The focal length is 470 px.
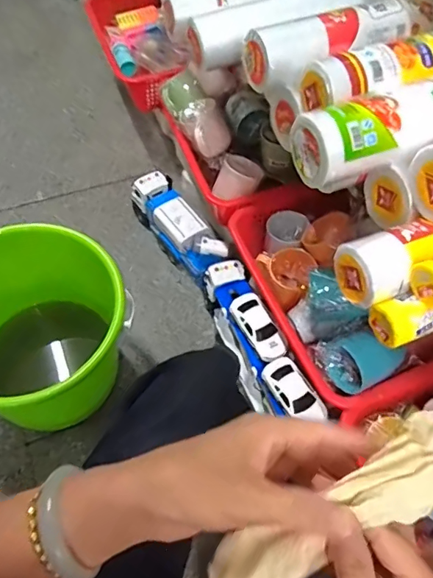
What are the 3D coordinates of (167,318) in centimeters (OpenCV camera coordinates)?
(-11.0, 6.6, 107.4)

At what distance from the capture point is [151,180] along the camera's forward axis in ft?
3.764

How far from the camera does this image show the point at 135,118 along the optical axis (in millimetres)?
1400

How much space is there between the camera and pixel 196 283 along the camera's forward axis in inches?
44.06

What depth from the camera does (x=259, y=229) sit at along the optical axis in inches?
37.22

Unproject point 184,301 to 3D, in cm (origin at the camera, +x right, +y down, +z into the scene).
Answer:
(-7.5, 2.8, 109.9)

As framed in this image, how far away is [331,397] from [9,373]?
2.159 ft

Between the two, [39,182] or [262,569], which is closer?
[262,569]

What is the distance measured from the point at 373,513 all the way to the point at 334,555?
0.032m

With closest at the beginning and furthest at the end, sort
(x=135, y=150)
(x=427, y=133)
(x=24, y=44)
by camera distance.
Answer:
(x=427, y=133) → (x=135, y=150) → (x=24, y=44)

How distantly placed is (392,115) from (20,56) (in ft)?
5.294

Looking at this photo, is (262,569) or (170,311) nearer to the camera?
(262,569)

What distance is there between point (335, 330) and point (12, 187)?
96.4cm

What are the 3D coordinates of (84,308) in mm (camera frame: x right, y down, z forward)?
(-292, 43, 1038)

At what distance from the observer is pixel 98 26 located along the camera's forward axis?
138.5 centimetres

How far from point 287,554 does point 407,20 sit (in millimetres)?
646

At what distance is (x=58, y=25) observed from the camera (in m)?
1.694

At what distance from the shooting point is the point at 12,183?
4.229 ft

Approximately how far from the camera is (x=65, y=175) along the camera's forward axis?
135.5cm

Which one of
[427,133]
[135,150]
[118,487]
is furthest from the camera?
[135,150]

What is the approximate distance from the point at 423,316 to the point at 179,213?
0.709 metres

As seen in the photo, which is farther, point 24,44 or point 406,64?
point 24,44

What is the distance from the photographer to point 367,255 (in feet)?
1.650
